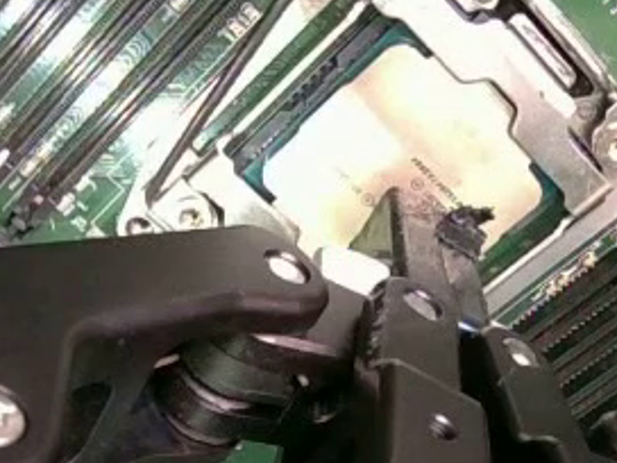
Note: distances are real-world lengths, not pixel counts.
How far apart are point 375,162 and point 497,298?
0.141ft

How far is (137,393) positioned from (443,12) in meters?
0.09

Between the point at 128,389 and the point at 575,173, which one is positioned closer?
the point at 128,389

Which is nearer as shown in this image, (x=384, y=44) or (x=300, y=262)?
(x=300, y=262)

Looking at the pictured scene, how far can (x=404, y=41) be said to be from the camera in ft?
0.53

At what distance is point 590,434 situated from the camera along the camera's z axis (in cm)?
11.7

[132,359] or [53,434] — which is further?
[132,359]

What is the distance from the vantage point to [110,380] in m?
0.09

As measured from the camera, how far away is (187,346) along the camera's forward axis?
0.11 meters

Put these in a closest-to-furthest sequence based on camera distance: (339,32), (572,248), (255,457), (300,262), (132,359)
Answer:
(132,359) → (300,262) → (339,32) → (572,248) → (255,457)

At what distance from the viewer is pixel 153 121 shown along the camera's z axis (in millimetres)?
176

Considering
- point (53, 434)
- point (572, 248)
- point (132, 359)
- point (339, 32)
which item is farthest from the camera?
point (572, 248)

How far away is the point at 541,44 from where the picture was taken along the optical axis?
16.3 cm

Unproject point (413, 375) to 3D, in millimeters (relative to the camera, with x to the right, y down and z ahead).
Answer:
(12, 16, 100)

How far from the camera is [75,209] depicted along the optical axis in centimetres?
18.7

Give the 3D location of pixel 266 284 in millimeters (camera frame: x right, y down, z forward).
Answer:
(-5, 6, 108)

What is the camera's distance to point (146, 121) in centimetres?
17.6

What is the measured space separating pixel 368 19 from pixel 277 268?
6.9cm

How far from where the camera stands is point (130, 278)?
96 millimetres

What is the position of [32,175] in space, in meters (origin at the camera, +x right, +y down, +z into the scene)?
(-0.054, -0.011, 0.179)

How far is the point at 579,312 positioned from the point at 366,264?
0.07m

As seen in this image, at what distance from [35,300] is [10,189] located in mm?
100
